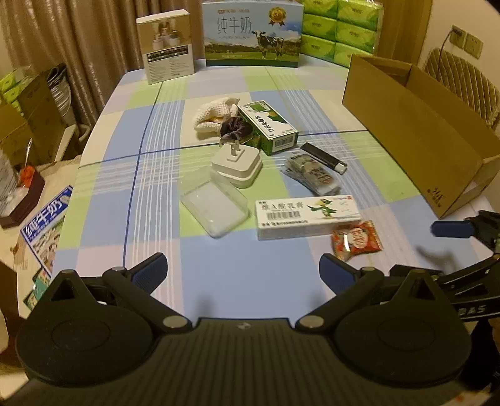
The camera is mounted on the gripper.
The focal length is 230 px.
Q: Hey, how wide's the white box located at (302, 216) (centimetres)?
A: 4.6 cm
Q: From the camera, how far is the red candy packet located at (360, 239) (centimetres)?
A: 24.6 cm
